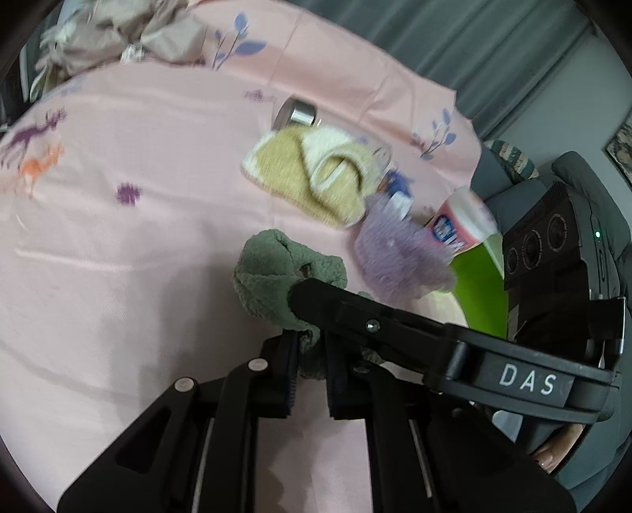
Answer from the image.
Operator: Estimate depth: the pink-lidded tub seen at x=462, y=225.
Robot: Maybe 21.2 centimetres.
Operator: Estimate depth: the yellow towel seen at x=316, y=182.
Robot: Maybe 19.5 centimetres.
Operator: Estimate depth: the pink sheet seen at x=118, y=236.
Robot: Maybe 12.2 centimetres.
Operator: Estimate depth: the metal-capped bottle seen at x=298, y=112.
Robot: Maybe 23.4 centimetres.
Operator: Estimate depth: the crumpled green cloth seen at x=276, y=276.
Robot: Maybe 10.8 centimetres.
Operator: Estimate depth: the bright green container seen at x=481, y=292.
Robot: Maybe 24.5 centimetres.
